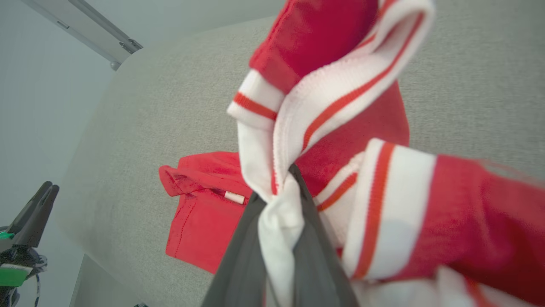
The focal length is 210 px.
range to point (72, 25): 701 mm
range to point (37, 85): 624 mm
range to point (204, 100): 330 mm
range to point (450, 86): 193 mm
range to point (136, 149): 366 mm
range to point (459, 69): 195 mm
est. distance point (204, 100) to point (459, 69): 318 mm
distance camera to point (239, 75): 317 mm
